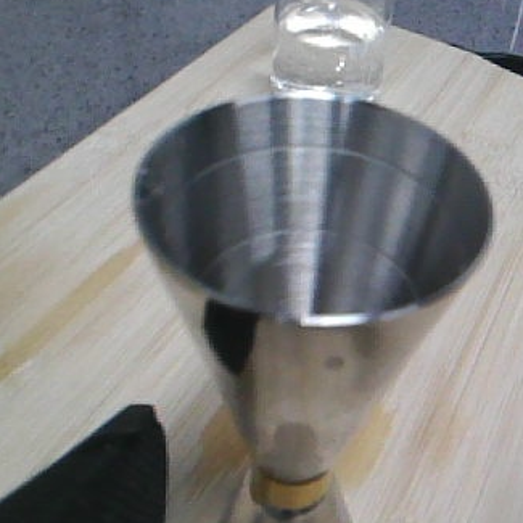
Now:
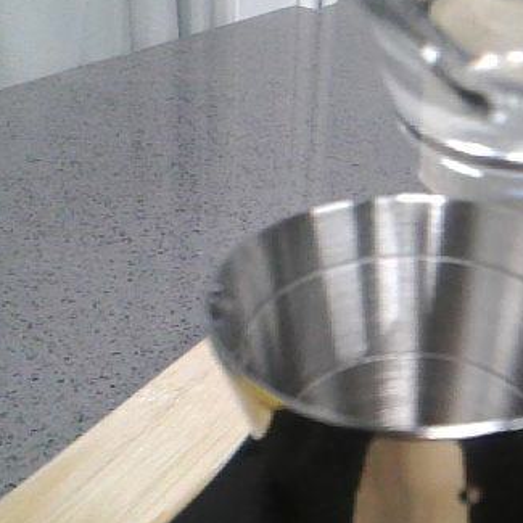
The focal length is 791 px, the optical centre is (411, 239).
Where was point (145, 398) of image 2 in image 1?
[95, 144]
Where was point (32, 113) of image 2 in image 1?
out of view
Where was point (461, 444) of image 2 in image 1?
moved
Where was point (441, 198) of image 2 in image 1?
moved
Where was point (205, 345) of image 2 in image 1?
[155, 96]
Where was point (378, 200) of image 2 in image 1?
moved
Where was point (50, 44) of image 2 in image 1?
out of view
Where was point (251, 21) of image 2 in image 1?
out of view
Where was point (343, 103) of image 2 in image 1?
out of view
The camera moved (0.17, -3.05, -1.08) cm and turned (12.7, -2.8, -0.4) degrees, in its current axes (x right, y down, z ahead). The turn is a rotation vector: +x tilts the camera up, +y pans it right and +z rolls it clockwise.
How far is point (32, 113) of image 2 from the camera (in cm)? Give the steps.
In image 1: out of view, so can't triangulate
Depth ≈ 55.5 cm
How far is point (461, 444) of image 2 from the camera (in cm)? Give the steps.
In image 1: it moved, so can't triangulate
Depth ≈ 6.9 cm
